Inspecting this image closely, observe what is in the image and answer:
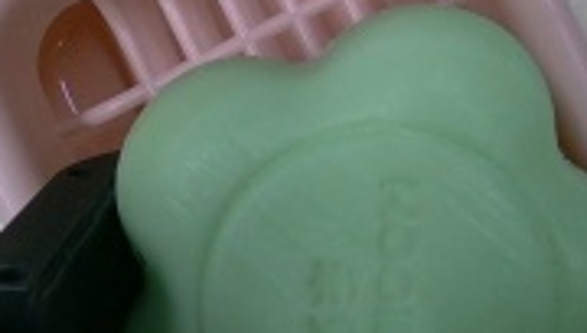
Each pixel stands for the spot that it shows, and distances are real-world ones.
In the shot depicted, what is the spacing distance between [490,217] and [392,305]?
0.040 feet

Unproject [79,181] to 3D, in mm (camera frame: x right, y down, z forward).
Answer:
(-28, 2, 94)

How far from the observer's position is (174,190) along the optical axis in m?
0.07

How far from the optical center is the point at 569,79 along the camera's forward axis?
9.8cm

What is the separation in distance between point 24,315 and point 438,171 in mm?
39

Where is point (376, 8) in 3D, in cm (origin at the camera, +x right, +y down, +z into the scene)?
(1.4, -2.6, 11.6)

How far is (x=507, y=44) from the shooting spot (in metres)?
0.07

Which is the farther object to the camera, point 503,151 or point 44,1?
point 44,1

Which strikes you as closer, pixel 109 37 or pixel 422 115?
pixel 422 115

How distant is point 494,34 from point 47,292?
0.05m

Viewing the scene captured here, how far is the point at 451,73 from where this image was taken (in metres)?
0.07

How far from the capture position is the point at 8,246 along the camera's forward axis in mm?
70

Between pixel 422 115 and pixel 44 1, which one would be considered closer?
pixel 422 115

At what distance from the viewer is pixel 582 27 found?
0.13 m

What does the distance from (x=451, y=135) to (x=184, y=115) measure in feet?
0.08

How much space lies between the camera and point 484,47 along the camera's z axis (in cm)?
6.8

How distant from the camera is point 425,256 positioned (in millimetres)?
65

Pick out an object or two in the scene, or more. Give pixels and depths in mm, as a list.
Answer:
- green flower-shaped soap (379, 275): 65 mm
